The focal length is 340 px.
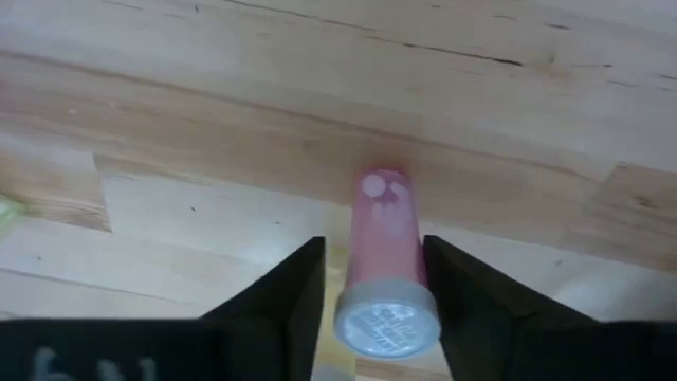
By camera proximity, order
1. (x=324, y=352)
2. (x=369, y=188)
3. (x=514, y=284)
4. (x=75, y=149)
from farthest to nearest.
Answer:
1. (x=324, y=352)
2. (x=75, y=149)
3. (x=369, y=188)
4. (x=514, y=284)

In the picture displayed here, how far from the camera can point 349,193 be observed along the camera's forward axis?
13.9 centimetres

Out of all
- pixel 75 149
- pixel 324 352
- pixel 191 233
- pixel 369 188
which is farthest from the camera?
pixel 324 352

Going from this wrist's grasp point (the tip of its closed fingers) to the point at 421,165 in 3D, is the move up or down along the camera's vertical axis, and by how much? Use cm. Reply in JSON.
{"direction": "up", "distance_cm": 2.9}

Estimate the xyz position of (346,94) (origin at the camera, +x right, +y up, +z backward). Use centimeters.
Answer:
(0.2, 3.3, -11.6)

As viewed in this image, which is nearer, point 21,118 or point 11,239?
point 21,118

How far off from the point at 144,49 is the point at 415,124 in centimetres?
9.4

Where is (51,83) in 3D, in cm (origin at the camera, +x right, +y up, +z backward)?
(-10.3, 3.9, -12.0)

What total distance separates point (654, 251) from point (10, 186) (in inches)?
11.13

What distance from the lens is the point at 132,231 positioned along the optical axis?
6.35 inches

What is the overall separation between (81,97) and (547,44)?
158mm

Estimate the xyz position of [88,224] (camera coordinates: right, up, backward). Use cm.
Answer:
(-12.0, -1.5, -16.1)

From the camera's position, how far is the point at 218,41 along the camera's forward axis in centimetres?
10.8

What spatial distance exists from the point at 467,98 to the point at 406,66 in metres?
0.023

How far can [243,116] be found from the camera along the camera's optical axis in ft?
0.403

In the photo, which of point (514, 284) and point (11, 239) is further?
point (11, 239)

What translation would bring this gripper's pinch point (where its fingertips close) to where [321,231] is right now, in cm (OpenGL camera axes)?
(-1.9, 0.1, -4.4)

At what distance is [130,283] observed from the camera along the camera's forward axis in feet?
0.604

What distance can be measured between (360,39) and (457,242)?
0.095 meters

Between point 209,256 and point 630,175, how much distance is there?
7.13 inches

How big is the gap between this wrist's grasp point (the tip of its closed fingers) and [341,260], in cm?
5.6

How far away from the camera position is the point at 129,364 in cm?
3.6

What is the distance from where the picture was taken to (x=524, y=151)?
12.4cm

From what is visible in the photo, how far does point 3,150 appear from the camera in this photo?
139mm

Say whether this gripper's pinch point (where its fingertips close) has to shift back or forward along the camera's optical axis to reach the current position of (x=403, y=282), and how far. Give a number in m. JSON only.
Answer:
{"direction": "back", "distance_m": 0.027}

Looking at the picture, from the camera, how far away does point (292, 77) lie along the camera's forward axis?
0.114 metres

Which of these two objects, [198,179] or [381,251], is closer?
[381,251]
